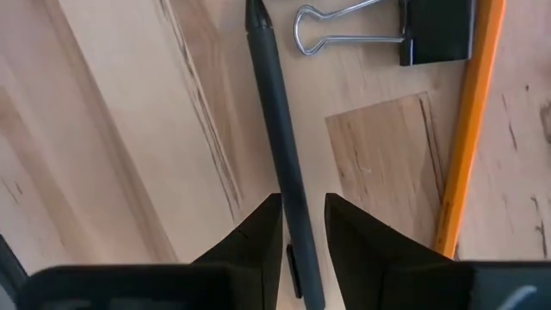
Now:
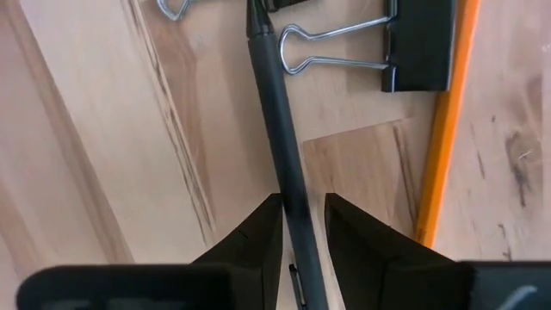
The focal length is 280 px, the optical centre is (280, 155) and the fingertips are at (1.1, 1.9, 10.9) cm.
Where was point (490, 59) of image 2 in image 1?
[523, 23]
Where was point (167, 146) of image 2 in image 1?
[196, 127]
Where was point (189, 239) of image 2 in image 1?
[218, 215]
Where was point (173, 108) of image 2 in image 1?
[200, 89]
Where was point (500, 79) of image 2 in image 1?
[535, 44]
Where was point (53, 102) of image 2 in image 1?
[90, 89]
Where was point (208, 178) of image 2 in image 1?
[235, 157]
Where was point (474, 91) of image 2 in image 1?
[507, 58]
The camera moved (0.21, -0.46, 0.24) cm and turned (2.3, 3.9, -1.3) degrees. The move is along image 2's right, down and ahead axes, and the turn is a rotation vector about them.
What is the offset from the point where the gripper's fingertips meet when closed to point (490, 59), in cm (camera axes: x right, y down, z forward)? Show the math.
In image 1: (523, 23)
Lens distortion: small
Without the rotation = (523, 23) rotated by (-2.3, -3.9, 1.3) degrees = (490, 48)
Shift in y = 48 - 59 = -11 px
Pixels from centre = 48 - 155 = -107 px
Depth = (focal length * move down - pixels from centre * move ahead) / shift = (280 * (-0.46) - (-107) * 0.24) / (-11) = (-128.8 - (-25.68)) / (-11) = -103.12 / (-11) = 9.4 cm
Right of the camera = (x - centre x) * depth / focal length = (490 - 280) * 9.4 / 280 = 7.0 cm
Down from the camera = (y - centre y) * depth / focal length = (59 - 155) * 9.4 / 280 = -3.2 cm
From the fingertips = (right, down, depth) - fingertips = (7.0, -3.2, 9.4) - (1.1, 1.9, 10.9) = (5.9, -5.1, -1.5) cm
Between the fingers? no
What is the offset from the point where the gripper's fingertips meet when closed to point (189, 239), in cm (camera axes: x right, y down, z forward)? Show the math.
In image 1: (218, 215)
Lens distortion: small
Without the rotation = (218, 215) rotated by (-2.3, -3.9, 1.3) degrees = (195, 226)
Shift in y = 226 - 239 = -13 px
Pixels from centre = 226 - 155 = 71 px
Depth = (focal length * move down - pixels from centre * move ahead) / shift = (280 * (-0.46) - 71 * 0.24) / (-13) = (-128.8 - 17.04) / (-13) = -145.84 / (-13) = 11.2 cm
Right of the camera = (x - centre x) * depth / focal length = (189 - 280) * 11.2 / 280 = -3.6 cm
Down from the camera = (y - centre y) * depth / focal length = (239 - 155) * 11.2 / 280 = 3.4 cm
From the fingertips = (right, down, depth) - fingertips = (-3.6, 3.4, 11.2) - (1.1, 1.9, 10.9) = (-4.7, 1.5, 0.3) cm
Between the fingers? maybe
